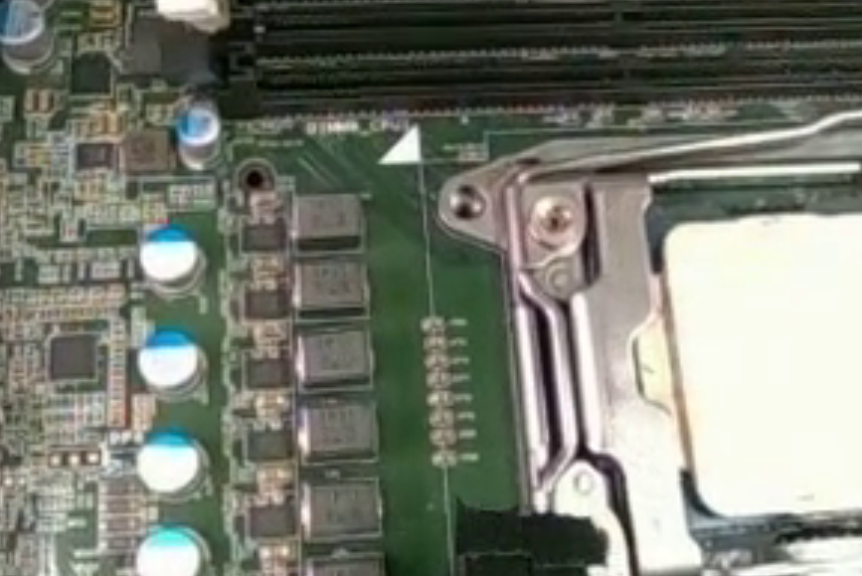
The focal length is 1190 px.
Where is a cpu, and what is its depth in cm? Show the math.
Pixel: (809, 359)
Edges: (802, 213), (824, 511)
Size in the image = sqrt((824 - 802)^2 + (511 - 213)^2) = 299 px
Real size: about 4.4 cm
Distance = focal length * real size / size in the image = 1190 * 4.4 / 299 = 17.5 cm
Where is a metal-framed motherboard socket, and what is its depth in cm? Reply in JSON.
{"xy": [553, 282], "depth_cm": 18.1}
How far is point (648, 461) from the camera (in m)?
0.169
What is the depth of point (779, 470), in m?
0.169
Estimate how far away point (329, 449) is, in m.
0.164
